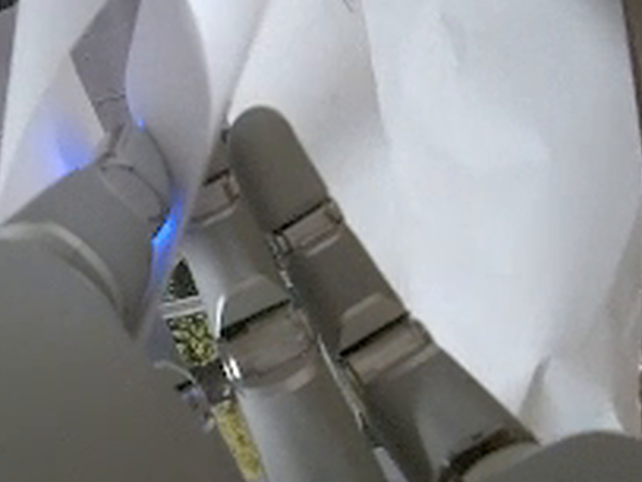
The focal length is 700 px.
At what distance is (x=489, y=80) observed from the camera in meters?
0.264

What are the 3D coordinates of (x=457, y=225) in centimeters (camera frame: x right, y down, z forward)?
(4.7, -0.3, 28.7)

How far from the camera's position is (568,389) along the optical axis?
293 millimetres

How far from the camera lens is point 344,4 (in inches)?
12.37

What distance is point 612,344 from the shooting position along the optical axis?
0.952 ft

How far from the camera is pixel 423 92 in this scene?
0.937 ft

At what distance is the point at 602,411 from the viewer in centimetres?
29.9

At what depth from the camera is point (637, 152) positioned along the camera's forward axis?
10.44 inches

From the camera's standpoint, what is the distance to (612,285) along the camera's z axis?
0.926 feet

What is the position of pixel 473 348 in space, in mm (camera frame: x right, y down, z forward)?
(55, 39, 290)

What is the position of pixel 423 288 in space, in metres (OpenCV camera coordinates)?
(0.037, 0.019, 0.297)

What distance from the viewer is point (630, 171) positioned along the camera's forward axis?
26.7cm

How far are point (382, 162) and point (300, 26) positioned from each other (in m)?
0.068
